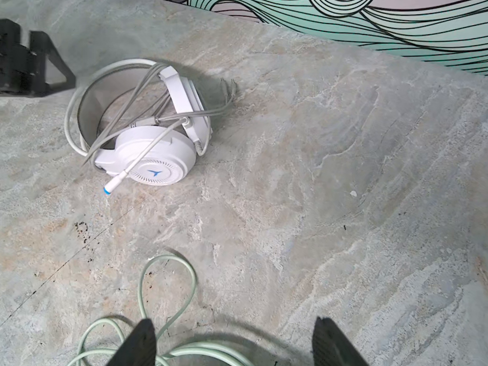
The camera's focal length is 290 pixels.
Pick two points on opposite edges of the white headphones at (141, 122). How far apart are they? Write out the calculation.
Actual size ≈ 18.9 cm
Edge pixels: (115, 188), (165, 64)
Size in pixels = √((165 - 115)² + (188 - 64)²) = 134 px
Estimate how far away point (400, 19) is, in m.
0.463
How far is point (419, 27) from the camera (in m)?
0.460
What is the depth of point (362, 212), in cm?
38.2
